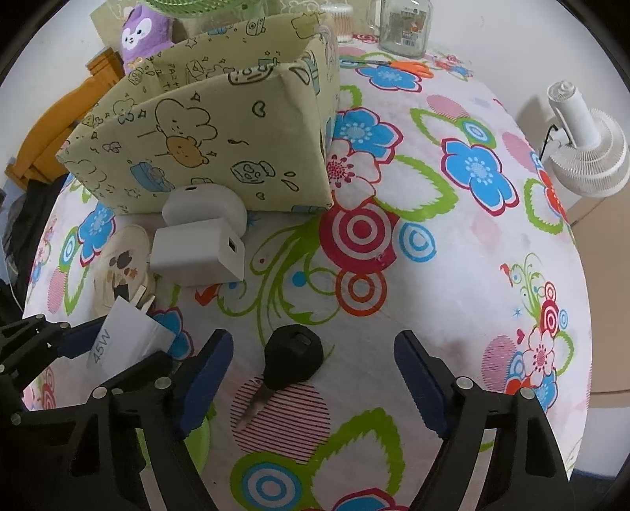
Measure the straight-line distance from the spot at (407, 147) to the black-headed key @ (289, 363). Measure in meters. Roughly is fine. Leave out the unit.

0.18

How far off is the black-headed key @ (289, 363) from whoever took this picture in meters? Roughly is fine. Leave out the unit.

0.12

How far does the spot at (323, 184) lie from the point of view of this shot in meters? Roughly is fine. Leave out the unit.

0.12

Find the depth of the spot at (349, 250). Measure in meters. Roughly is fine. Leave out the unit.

0.14

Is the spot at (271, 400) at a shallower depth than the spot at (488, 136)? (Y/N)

Y.

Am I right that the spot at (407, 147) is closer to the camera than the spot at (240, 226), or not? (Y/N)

N.

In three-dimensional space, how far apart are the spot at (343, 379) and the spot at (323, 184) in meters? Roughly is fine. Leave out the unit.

0.10

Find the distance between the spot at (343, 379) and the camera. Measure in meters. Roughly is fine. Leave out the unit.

0.12

